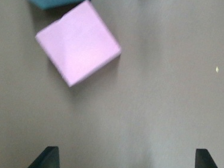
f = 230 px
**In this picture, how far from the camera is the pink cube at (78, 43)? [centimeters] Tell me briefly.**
From where the picture was taken, the pink cube at (78, 43) is about 22.5 centimeters away.

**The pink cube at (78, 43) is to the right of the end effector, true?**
No.

